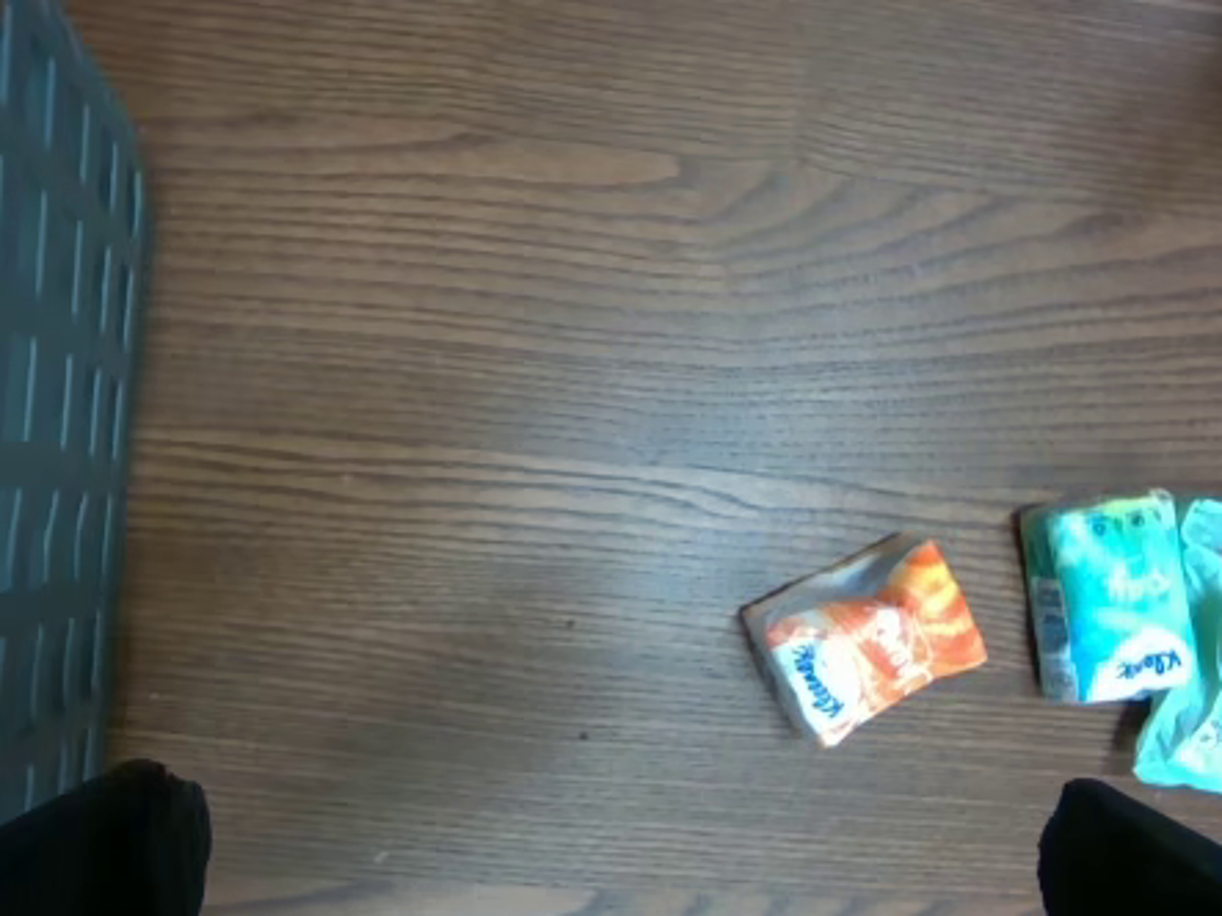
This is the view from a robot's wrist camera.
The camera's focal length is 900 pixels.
A gripper closing on the small orange packet needs an opening of about 0.05 meters.
At its longest, the small orange packet measures roughly 0.08 meters.
The camera is separated from the small orange packet by 0.32 meters.
